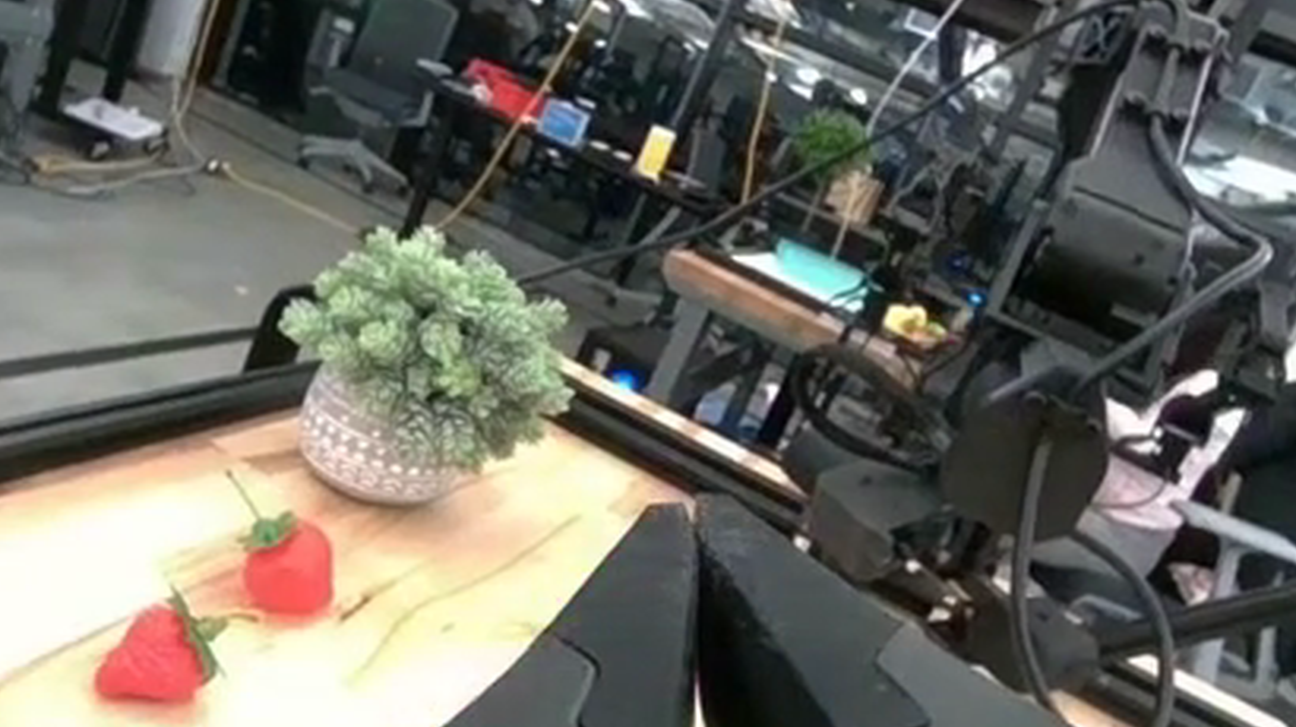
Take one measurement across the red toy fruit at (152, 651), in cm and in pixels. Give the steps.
True size ≈ 3.0 cm
Edges: (128, 632), (198, 686)
Apparent size = √((198 - 128)² + (686 - 632)²) = 88 px
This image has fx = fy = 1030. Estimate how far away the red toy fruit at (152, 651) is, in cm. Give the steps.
Distance = focal length · true size / apparent size = 1030 · 3.0 / 88 = 35.1 cm
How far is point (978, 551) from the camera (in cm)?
48.2
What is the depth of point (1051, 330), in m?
0.462
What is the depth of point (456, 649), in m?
0.456
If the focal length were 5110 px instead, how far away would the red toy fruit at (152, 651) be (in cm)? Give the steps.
Distance = focal length · true size / apparent size = 5110 · 3.0 / 88 = 174.2 cm
